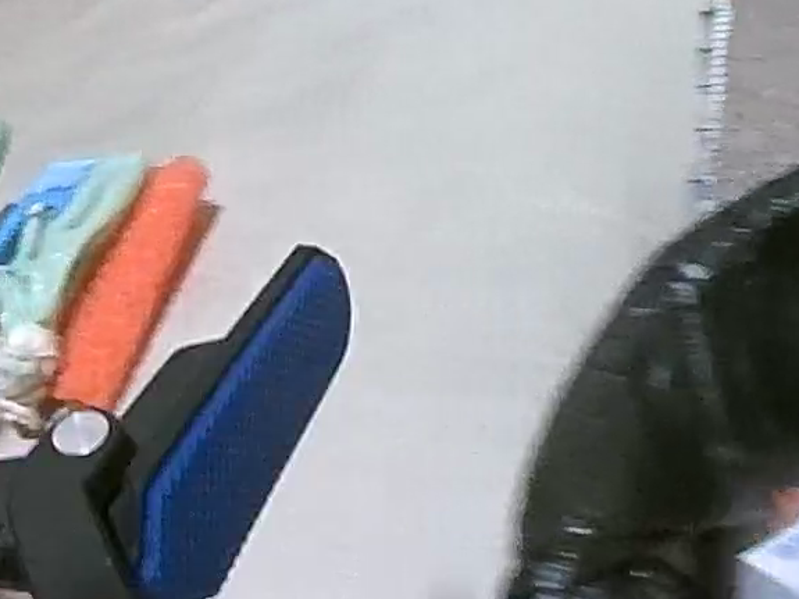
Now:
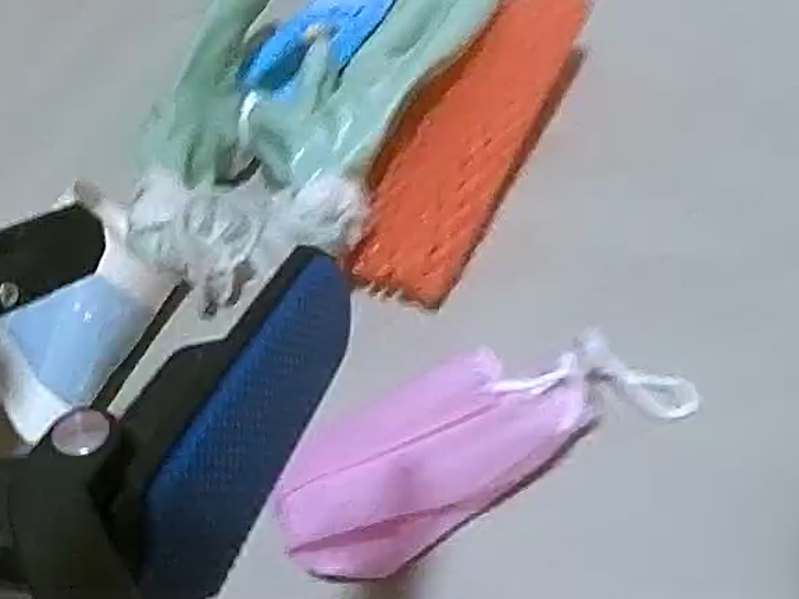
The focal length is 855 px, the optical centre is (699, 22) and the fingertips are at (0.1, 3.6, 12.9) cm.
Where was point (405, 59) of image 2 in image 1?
[78, 231]
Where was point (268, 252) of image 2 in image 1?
out of view
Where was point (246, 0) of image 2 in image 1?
out of view
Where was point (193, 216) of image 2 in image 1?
out of view
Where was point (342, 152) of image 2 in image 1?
[34, 307]
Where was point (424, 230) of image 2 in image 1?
[95, 363]
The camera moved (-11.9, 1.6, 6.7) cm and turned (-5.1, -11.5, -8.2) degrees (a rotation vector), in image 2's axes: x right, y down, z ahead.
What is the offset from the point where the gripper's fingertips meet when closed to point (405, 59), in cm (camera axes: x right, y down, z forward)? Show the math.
Same point in image 1: (78, 231)
Lens distortion: too large to triangulate
Depth ≈ 27.9 cm
Right of the camera ≈ -10.1 cm
Down from the camera ≈ 1.2 cm
Offset = (right, down, depth) - fingertips = (-10.1, 1.2, 27.9) - (0.1, 3.6, 12.9) = (-10.2, -2.4, 15.0) cm
Between the fingers? no
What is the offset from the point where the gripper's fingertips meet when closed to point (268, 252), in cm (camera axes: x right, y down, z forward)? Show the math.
Same point in image 1: out of view, so can't triangulate
Depth ≈ 22.2 cm
Right of the camera ≈ -12.7 cm
Down from the camera ≈ 6.8 cm
Offset = (right, down, depth) - fingertips = (-12.7, 6.8, 22.2) - (0.1, 3.6, 12.9) = (-12.8, 3.2, 9.3) cm
Between the fingers? no
